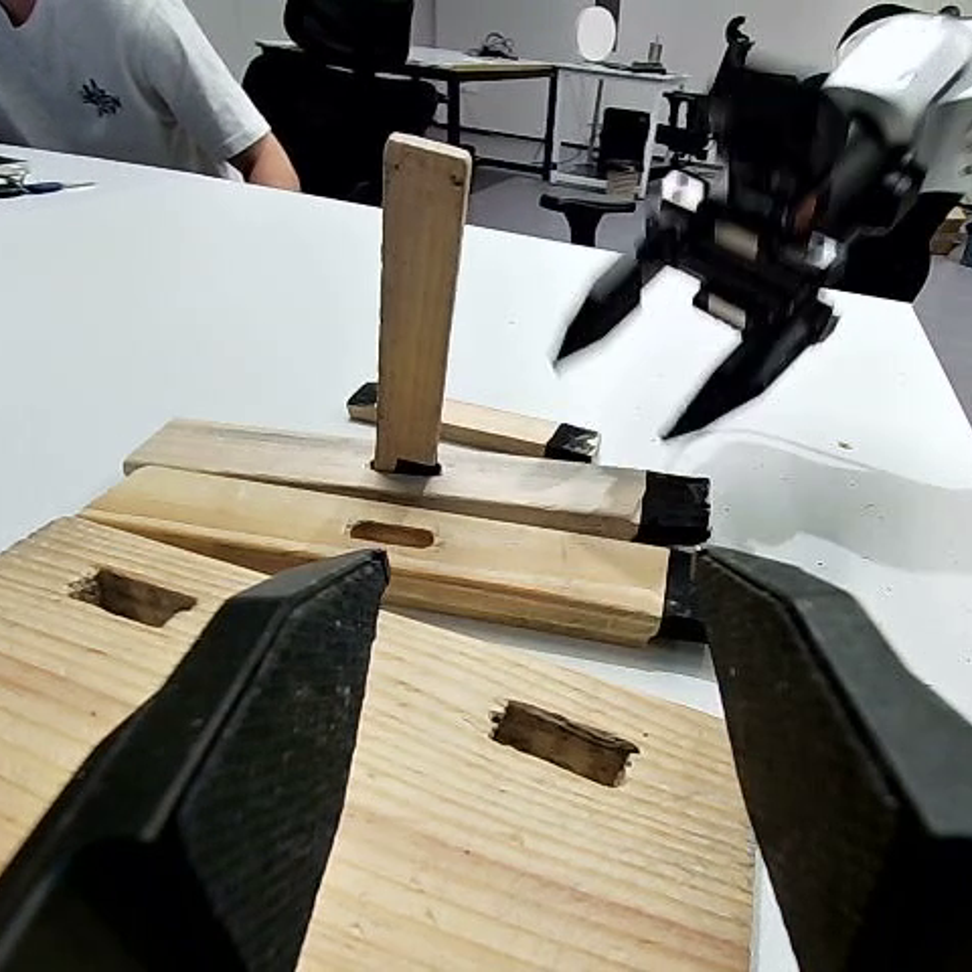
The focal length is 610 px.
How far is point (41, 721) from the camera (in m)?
0.157
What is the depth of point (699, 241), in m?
0.251
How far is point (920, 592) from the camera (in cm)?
26.1
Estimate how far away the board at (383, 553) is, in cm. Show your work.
Physical span ≈ 22.2 cm
Edge pixels: (88, 506), (686, 602)
Apparent span = sqrt((686 - 88)^2 + (602 - 506)^2) = 606 px
Distance = focal length * physical span / apparent span = 610 * 22.2 / 606 = 22.3 cm
